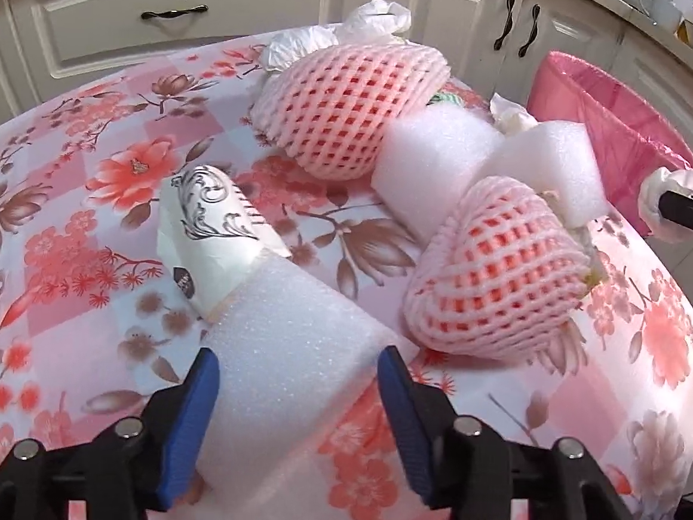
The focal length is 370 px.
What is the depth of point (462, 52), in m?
0.600
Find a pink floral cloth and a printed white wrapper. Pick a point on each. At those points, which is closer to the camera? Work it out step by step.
Pink floral cloth: pixel (9, 302), depth ≈ 17.8 cm
Printed white wrapper: pixel (212, 235), depth ≈ 13.9 cm
Compare the depths: 13.9 < 17.8
Answer: printed white wrapper
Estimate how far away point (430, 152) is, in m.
0.173
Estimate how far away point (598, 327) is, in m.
0.183
